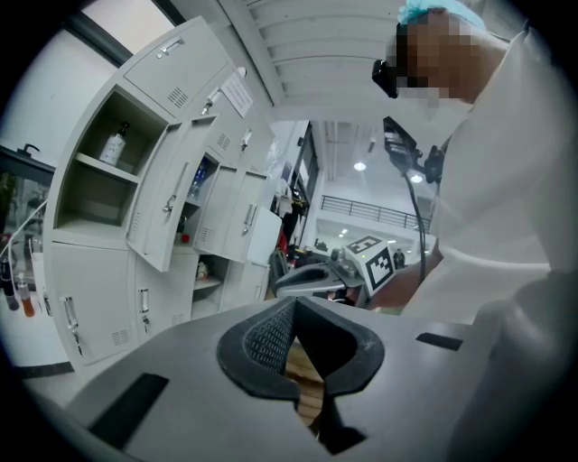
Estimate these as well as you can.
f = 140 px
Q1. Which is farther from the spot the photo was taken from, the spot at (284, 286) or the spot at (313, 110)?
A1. the spot at (313, 110)

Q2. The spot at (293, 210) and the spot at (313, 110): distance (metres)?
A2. 1.34 meters

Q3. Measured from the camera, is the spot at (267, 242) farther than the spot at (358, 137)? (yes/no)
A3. no

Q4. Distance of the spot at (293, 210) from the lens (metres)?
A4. 1.98 meters

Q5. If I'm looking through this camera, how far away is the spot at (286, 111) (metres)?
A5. 1.42 meters

